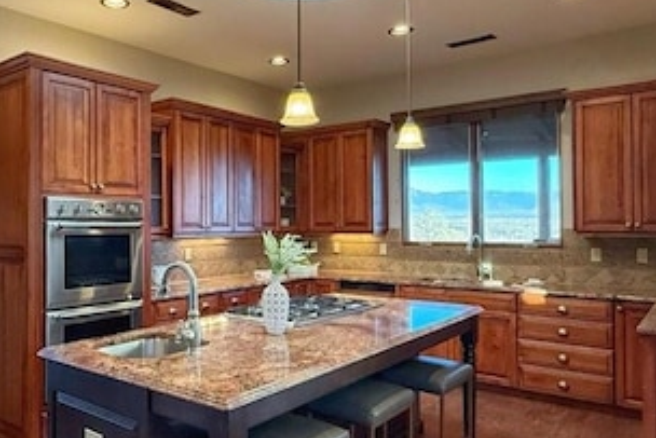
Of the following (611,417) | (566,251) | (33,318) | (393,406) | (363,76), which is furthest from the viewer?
(363,76)

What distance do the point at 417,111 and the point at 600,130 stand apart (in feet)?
5.66

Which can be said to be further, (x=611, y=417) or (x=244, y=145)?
(x=244, y=145)

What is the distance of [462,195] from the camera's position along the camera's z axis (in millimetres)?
5798

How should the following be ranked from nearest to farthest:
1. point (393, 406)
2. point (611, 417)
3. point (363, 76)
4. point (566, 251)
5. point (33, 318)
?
point (393, 406)
point (33, 318)
point (611, 417)
point (566, 251)
point (363, 76)

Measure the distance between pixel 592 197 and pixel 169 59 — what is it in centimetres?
381

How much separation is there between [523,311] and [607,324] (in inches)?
23.3

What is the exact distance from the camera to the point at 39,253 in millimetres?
3356

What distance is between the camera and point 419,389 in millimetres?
3159

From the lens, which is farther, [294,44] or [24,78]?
[294,44]

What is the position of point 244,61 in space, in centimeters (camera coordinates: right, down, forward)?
(-83, -149, 550)

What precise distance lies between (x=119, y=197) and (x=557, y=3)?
3386mm

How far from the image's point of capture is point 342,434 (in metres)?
2.28

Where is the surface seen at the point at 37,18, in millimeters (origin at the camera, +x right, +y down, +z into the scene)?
(-2184, -1490, 4101)

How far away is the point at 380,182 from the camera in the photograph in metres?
6.07

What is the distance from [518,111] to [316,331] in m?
3.52

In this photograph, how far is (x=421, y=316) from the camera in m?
3.34

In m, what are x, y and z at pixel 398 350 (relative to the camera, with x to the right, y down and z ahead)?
(0.31, 0.63, 2.72)

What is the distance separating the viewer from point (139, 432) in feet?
6.30

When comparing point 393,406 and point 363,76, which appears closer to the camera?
point 393,406

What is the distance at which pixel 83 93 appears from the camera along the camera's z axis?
12.2 ft

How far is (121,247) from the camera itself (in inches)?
155

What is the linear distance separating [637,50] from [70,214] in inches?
179
